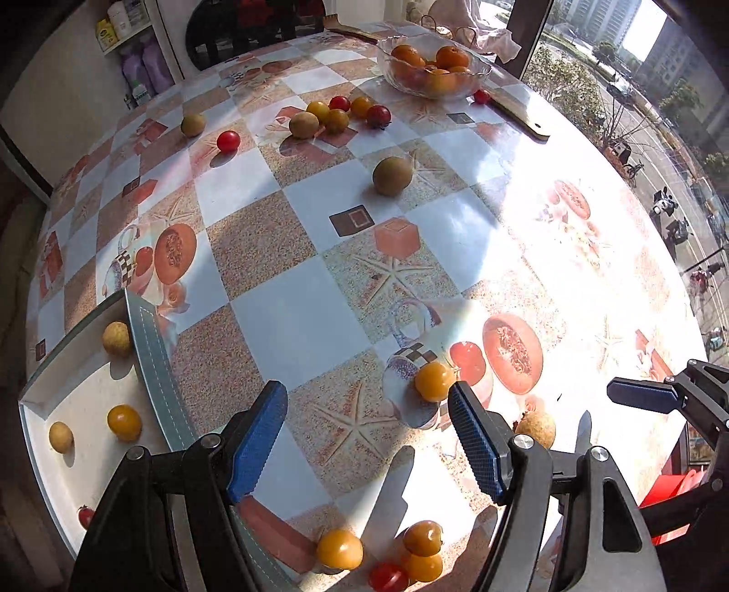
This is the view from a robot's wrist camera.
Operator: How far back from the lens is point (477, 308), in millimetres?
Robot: Estimated at 164 millimetres.
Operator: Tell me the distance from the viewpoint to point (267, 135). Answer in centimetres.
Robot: I'd say 20.9 centimetres.
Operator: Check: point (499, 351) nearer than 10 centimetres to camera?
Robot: no
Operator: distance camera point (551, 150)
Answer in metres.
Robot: About 0.222 metres.
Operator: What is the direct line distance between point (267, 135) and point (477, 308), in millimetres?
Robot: They're about 229 millimetres apart.
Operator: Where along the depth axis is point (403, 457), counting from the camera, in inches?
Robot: The camera is 5.4 inches from point (403, 457).
